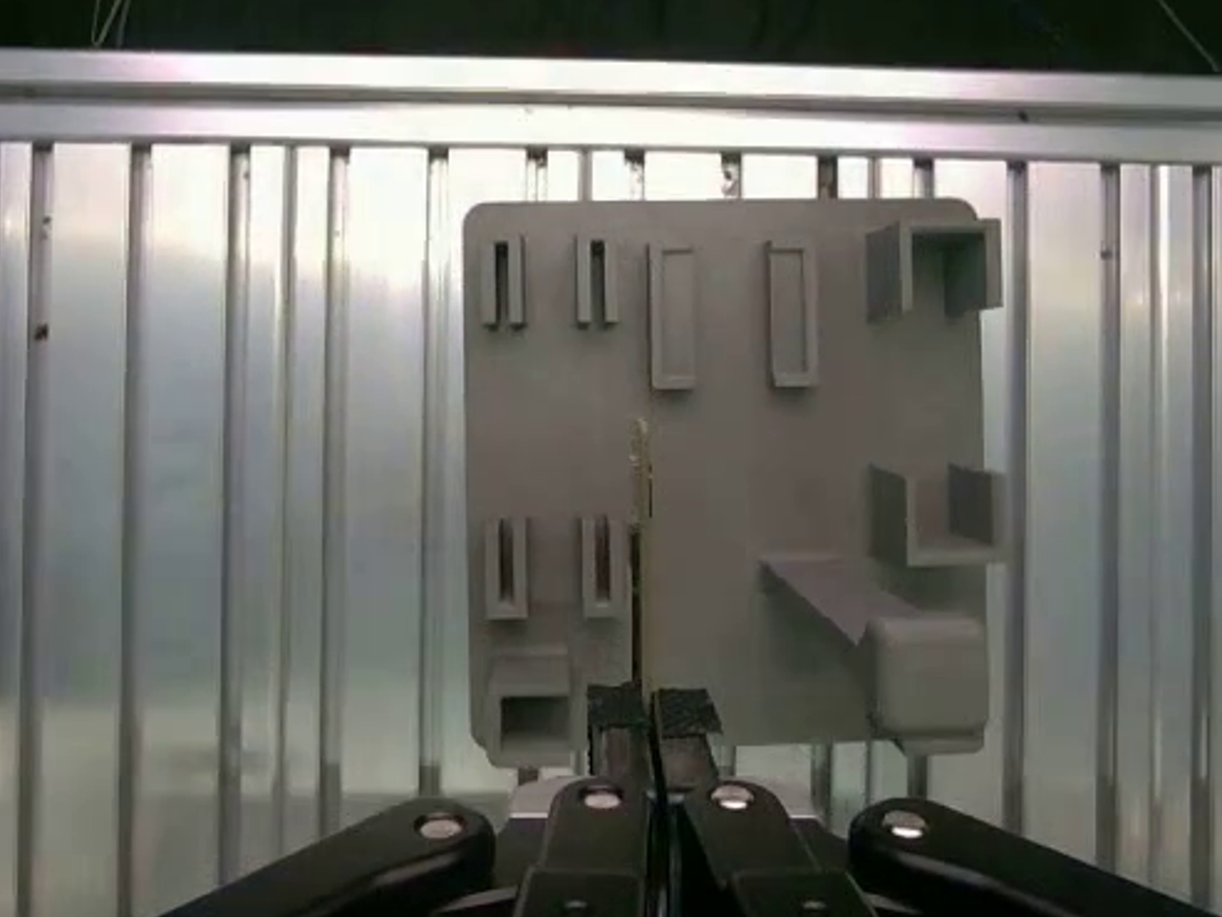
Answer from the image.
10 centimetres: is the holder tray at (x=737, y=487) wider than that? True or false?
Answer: true
